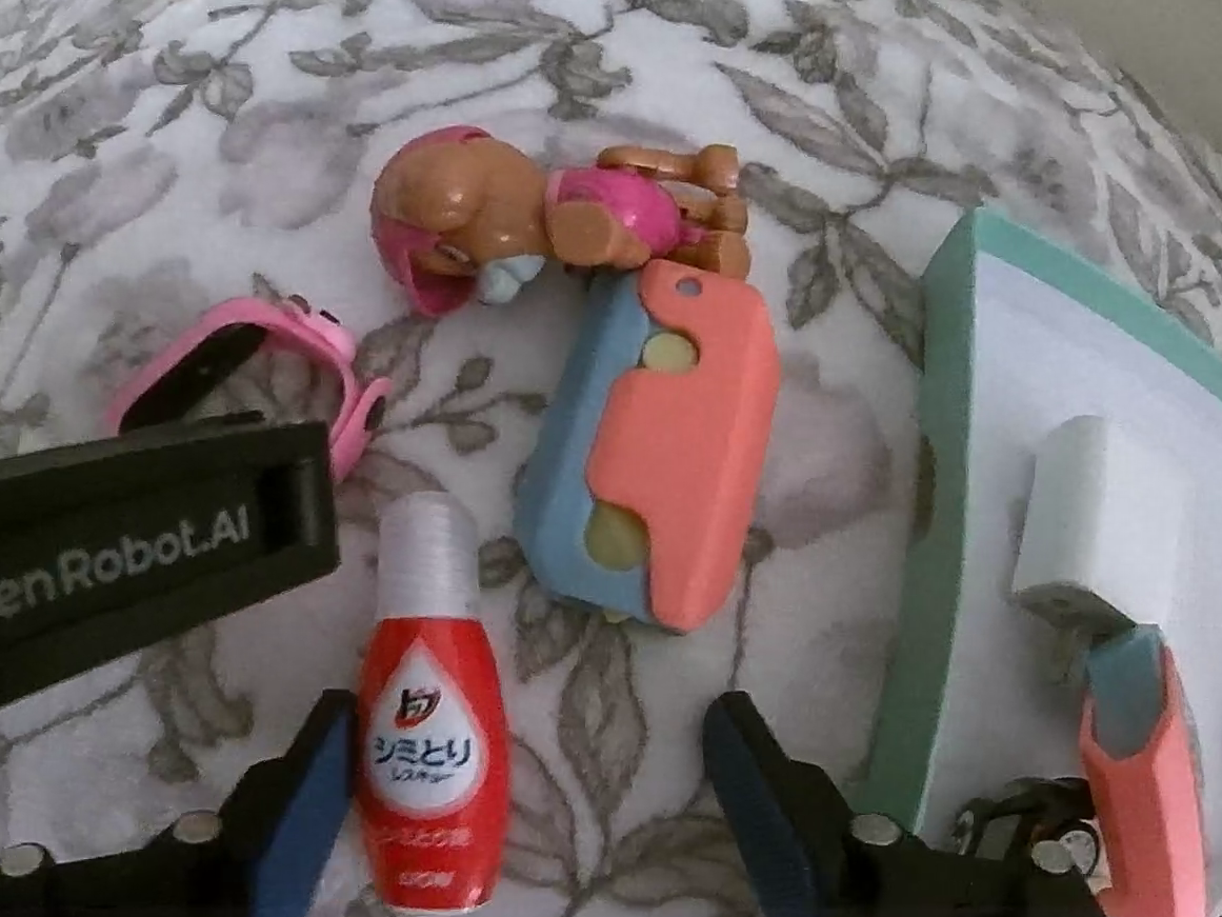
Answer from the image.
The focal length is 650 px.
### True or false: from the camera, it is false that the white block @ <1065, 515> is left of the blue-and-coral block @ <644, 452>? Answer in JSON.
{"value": "true"}

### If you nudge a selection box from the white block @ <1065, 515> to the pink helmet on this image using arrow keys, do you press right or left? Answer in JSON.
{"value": "left"}

